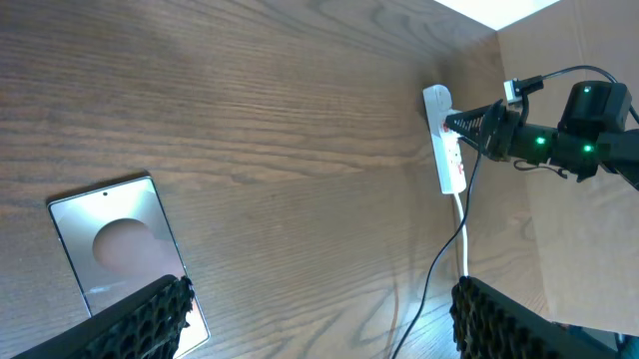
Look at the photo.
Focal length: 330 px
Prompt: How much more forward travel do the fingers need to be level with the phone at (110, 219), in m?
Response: 0.155 m

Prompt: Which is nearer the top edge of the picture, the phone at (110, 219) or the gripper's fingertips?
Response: the phone at (110, 219)

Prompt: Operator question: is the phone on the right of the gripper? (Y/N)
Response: N

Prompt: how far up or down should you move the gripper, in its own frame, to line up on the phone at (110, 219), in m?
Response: down by 0.076 m

